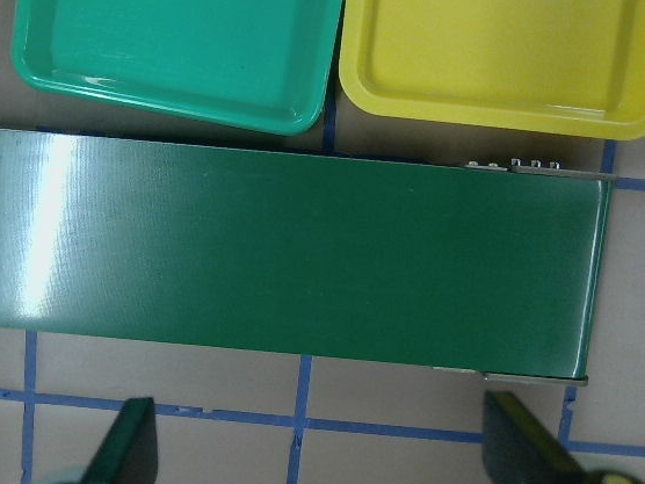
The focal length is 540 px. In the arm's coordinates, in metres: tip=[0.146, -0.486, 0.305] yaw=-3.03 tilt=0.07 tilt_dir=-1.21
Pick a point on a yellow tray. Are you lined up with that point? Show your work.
Yellow tray: at (514, 31)
Where the gripper would land: (299, 275)
Error right in the picture ≈ 0.180 m
Error up in the picture ≈ 0.188 m
Picture right, in the arm's axes = (cos(yaw), sin(yaw)) = (cos(-3.03), sin(-3.03)) = (-0.994, -0.111)
Picture up, in the arm's axes = (-sin(yaw), cos(yaw)) = (0.111, -0.994)
Move = error right × picture right + error up × picture up = 0.180 × (-0.994, -0.111) + 0.188 × (0.111, -0.994) = (-0.158, -0.207) m
New position = tip + move = (0.146, -0.486) + (-0.158, -0.207) = (-0.012, -0.693) m
Distance to move = √((-0.158)² + (-0.207)²) = 0.260 m
Lined up (within 0.02 m)? 0.260 ≥ 0.02, so no
